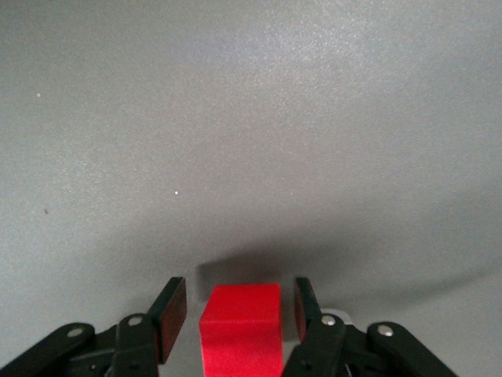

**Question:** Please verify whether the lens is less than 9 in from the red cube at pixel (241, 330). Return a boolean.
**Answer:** true

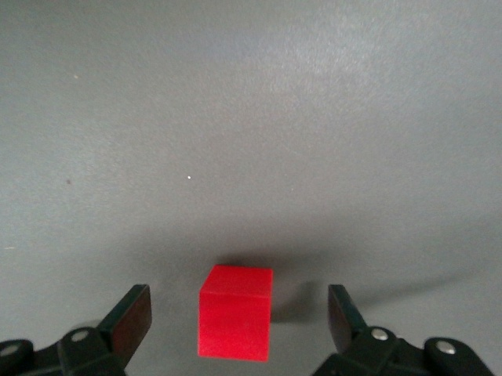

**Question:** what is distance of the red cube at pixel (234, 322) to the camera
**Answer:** Maybe 5.6 in.

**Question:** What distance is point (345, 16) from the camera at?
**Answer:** I'd say 6.4 in.

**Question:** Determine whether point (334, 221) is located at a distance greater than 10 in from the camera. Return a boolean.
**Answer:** false

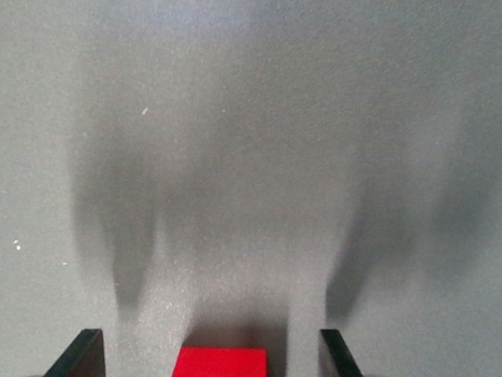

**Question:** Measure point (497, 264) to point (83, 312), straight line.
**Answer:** Just about 6.2 in.

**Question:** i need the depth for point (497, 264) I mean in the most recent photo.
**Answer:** I'd say 6.0 in.

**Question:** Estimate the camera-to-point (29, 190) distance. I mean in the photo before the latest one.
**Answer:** Roughly 7.3 in.

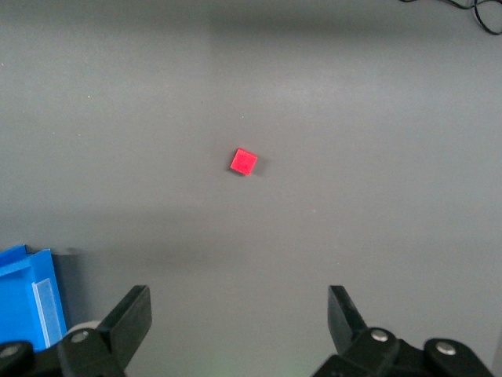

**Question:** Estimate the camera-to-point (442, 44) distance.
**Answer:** It's 21.2 in away.

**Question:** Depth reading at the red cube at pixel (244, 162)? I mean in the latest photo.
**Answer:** I'd estimate 21.0 in.

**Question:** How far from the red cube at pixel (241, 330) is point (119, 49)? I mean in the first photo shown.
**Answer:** Just about 5.8 in.

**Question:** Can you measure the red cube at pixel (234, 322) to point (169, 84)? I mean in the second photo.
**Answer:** Somewhere around 5.2 in.

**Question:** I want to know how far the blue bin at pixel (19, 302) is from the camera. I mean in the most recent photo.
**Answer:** That's 22.5 in.

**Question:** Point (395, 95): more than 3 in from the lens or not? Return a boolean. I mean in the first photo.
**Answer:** true

